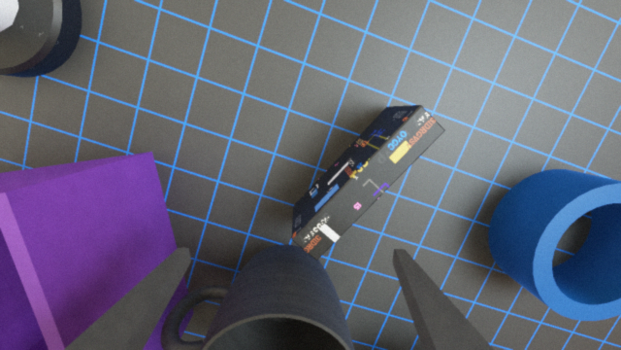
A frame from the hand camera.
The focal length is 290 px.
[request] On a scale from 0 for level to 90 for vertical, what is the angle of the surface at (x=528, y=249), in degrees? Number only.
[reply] 90
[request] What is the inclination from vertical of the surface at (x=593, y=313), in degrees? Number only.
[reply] 90
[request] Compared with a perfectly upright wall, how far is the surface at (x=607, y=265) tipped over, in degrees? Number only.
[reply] 0
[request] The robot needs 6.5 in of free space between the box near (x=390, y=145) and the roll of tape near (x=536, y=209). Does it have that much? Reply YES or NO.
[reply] NO
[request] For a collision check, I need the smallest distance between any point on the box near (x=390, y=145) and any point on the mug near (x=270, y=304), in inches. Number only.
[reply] 0.6
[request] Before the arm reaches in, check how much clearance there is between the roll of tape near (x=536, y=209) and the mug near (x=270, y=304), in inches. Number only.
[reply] 5.2
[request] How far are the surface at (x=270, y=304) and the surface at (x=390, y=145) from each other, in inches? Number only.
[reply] 4.2
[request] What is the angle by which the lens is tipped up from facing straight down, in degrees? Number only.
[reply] 13
